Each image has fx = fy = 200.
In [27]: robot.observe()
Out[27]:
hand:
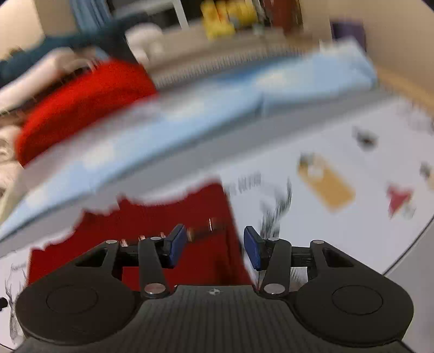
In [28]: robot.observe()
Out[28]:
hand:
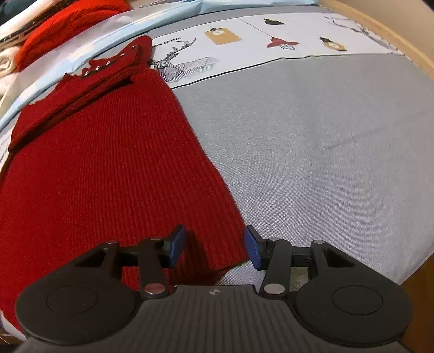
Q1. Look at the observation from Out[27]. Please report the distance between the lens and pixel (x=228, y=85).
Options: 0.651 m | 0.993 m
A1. 0.651 m

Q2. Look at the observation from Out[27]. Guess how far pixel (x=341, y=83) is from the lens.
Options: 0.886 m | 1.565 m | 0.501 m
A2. 0.501 m

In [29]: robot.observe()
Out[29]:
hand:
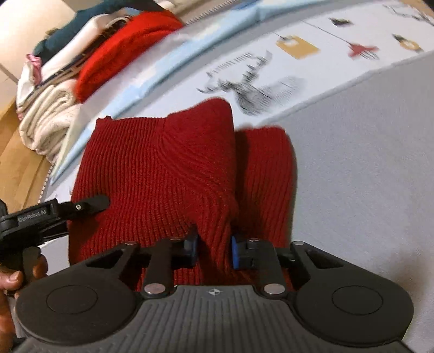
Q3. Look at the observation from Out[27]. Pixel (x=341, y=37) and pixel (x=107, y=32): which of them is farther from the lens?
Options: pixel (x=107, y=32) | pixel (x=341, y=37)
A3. pixel (x=341, y=37)

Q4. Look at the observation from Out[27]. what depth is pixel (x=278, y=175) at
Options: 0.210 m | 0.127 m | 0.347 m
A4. 0.347 m

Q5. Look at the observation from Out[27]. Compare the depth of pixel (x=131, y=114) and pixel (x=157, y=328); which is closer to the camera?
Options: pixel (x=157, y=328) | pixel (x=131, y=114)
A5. pixel (x=157, y=328)

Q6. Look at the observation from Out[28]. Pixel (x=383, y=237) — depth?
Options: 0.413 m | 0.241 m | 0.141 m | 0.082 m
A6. 0.141 m

